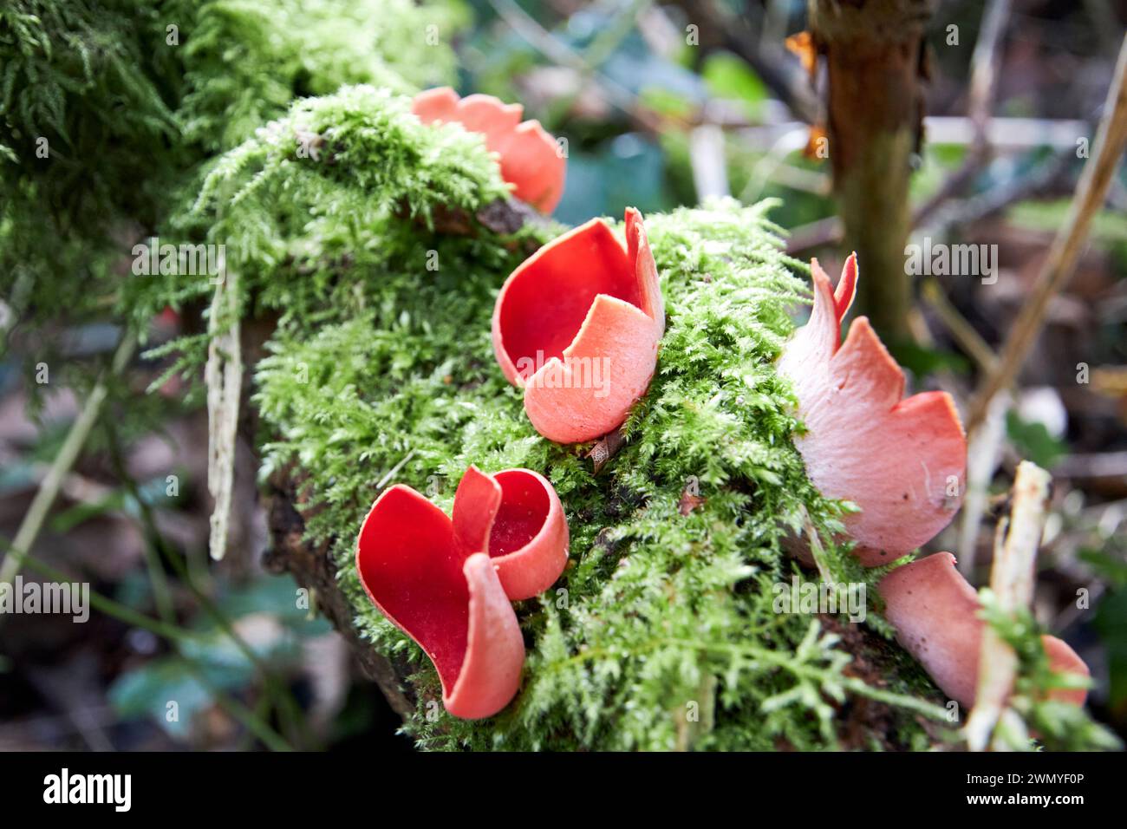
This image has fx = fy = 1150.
The dry stick at 1009,598 appears at a camera distance of 8.5 inches.
Relative to the camera, the spot at pixel 439,571 sits at a depth of 10.3 inches.
The spot at pixel 739,657 is at a depth of 8.8 inches.
From the look of it, the spot at pixel 794,675 is 8.8 inches from the camera.
